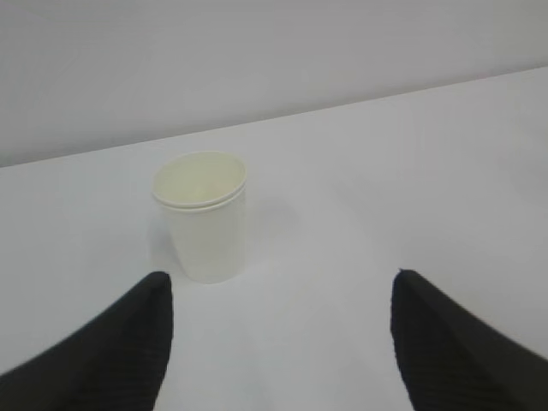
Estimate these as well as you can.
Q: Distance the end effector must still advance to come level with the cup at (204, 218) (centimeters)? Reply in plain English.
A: About 16.4 centimeters.
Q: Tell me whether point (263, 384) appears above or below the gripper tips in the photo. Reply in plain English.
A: Point (263, 384) appears below the gripper tips in the photo.
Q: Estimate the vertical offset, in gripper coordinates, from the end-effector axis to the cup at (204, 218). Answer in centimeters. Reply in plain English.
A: You'd move 4.5 centimeters down.
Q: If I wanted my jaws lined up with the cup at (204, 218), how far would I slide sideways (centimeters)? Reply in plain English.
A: About 5.2 centimeters left, I think.
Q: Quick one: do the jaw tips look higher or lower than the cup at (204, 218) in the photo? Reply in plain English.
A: The jaw tips are lower in the photo.
